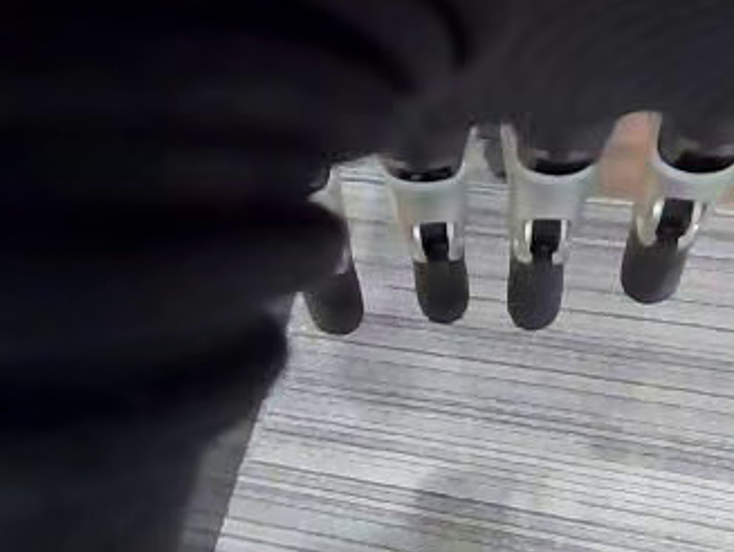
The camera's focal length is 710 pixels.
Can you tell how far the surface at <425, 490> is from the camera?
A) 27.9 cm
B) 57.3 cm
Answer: B)
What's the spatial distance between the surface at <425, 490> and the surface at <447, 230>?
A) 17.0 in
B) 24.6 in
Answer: A)
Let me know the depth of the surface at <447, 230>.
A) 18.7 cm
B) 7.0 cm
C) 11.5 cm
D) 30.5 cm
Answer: A)
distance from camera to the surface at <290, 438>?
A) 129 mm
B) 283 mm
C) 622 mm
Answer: C)
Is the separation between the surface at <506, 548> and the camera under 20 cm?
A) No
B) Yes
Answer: A)
